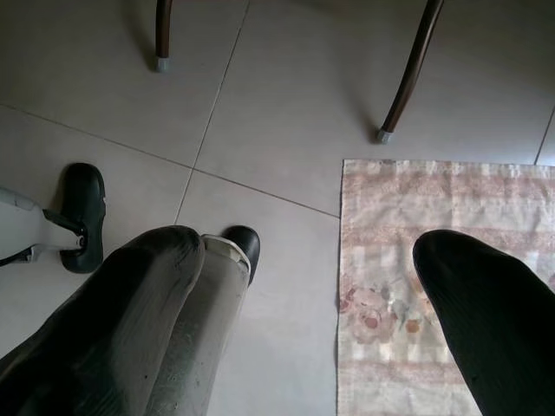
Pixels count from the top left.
Could you estimate how far the spot at pixel 336,168 is from the camera? Reply in plain English.
It's roughly 64.9 cm from the lens.
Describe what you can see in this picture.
Your two dark gripper fingers point over a grey tiled floor with a pink and cream floral cloth on the right, two thin brown furniture legs at the top, and black shoe-like objects on the left.
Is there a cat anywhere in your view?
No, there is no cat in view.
Tell me the distance between the patterned rug at 381,260 and the spot at pixel 469,251. Reply in plain English.
~59.1 cm
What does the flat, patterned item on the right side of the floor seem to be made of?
Fabric or cloth.
Out of the spot at pixel 424,48 and the spot at pixel 305,216, which one is the farther away? Reply in plain English.
Looks like the spot at pixel 305,216.
Please tell me the depth of the patterned rug at 381,260 as seen from the camera. Reply in plain English.
It's about 64.7 cm away.
